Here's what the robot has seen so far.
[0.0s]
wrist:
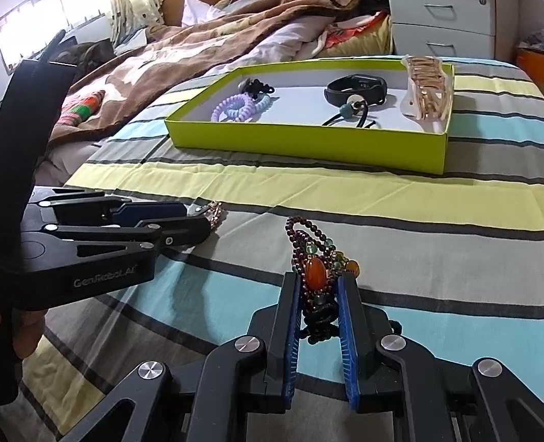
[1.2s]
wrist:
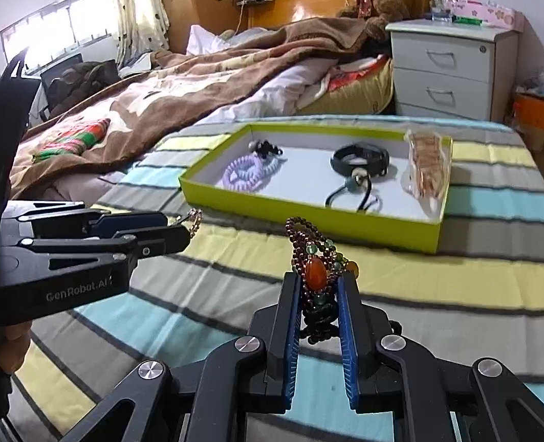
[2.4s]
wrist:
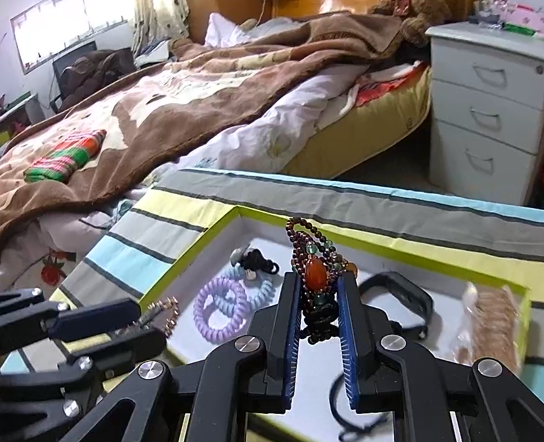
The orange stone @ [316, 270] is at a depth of 5 inches.
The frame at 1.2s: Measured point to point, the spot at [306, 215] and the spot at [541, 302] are 8 inches apart.
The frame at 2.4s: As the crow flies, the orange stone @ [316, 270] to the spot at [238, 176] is 13 inches.
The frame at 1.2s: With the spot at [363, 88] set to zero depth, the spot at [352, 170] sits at -27 inches.
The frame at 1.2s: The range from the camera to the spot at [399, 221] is 9 inches.
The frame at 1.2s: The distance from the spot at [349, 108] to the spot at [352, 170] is 31 inches.
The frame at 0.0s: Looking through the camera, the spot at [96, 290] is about 5 inches away.
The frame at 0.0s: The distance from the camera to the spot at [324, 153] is 9 inches.
